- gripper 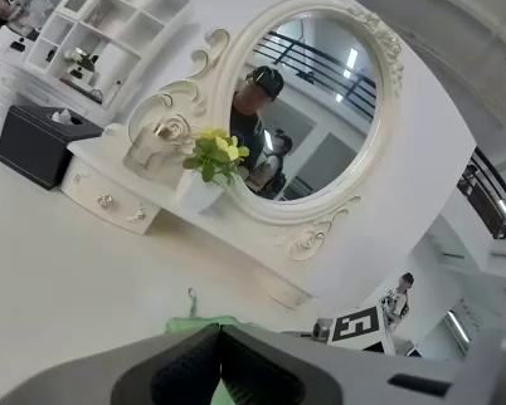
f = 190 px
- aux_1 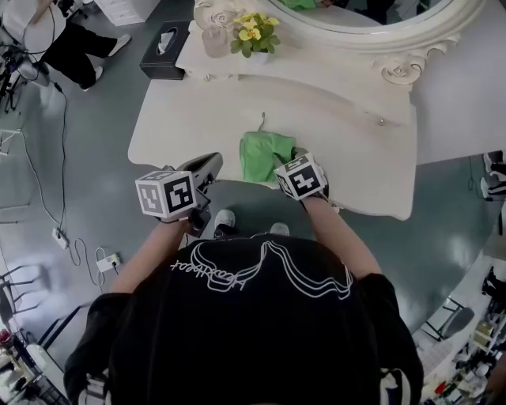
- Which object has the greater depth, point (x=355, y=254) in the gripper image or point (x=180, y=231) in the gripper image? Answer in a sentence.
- Of the pair point (x=355, y=254) in the gripper image and point (x=180, y=231) in the gripper image, the one farther out is point (x=355, y=254) in the gripper image.
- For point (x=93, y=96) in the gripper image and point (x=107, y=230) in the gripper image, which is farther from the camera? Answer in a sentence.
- Ranking point (x=93, y=96) in the gripper image and point (x=107, y=230) in the gripper image by depth, the farther comes out as point (x=93, y=96) in the gripper image.
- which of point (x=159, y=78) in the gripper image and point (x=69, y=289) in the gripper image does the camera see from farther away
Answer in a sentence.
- When point (x=159, y=78) in the gripper image and point (x=69, y=289) in the gripper image are compared by camera distance, the farther is point (x=159, y=78) in the gripper image.
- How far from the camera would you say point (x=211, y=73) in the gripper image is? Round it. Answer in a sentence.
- Seen from the camera, point (x=211, y=73) in the gripper image lies at a depth of 14 inches.
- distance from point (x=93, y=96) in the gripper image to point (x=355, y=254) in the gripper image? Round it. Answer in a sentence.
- The segment joining point (x=93, y=96) in the gripper image and point (x=355, y=254) in the gripper image has a length of 85 inches.
